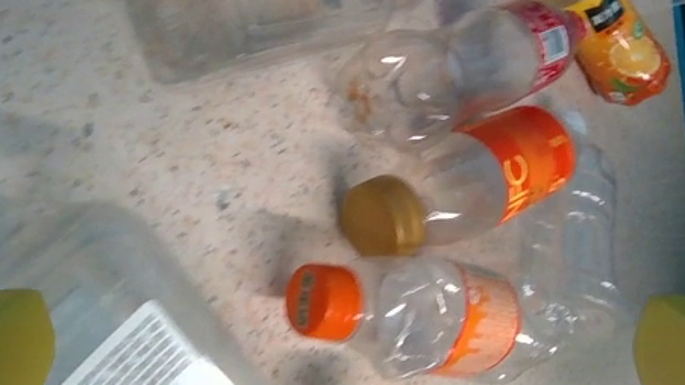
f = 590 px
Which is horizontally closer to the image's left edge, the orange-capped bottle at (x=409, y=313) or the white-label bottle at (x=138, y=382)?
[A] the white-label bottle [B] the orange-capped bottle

[A] the white-label bottle

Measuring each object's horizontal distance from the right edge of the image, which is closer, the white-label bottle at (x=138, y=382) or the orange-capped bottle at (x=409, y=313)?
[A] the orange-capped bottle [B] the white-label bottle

[A] the orange-capped bottle

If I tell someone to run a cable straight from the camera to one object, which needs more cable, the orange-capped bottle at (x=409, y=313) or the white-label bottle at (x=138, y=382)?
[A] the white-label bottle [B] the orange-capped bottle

[B] the orange-capped bottle

